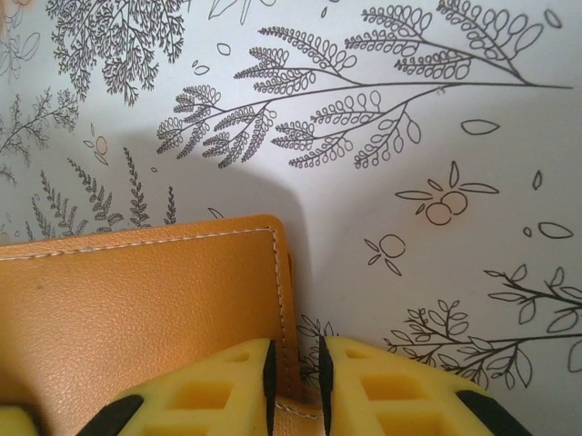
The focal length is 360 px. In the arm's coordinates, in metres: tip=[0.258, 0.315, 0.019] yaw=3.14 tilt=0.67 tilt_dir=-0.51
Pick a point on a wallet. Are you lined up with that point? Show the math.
Wallet: at (105, 312)
Going straight down, the gripper lands at: (299, 352)
Gap right in the picture ≈ -0.036 m
Gap up in the picture ≈ 0.014 m
Picture right, in the arm's axes = (cos(yaw), sin(yaw)) = (cos(3.14), sin(3.14)) = (-1.000, 0.002)
Picture up, in the arm's axes = (-sin(yaw), cos(yaw)) = (-0.002, -1.000)
Move = gap right * picture right + gap up * picture up = -0.036 * (-1.000, 0.002) + 0.014 * (-0.002, -1.000) = (0.036, -0.014) m
New position = tip + move = (0.258, 0.315) + (0.036, -0.014) = (0.294, 0.301) m
Distance to move = sqrt(0.036^2 + (-0.014)^2) = 0.039 m
Lined up (within 0.02 m)? 0.039 >= 0.02, so no
